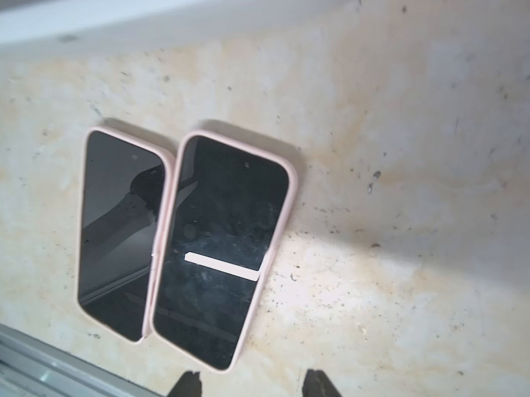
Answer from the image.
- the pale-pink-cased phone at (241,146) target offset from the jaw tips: 8 mm to the left / 63 mm up / 83 mm forward
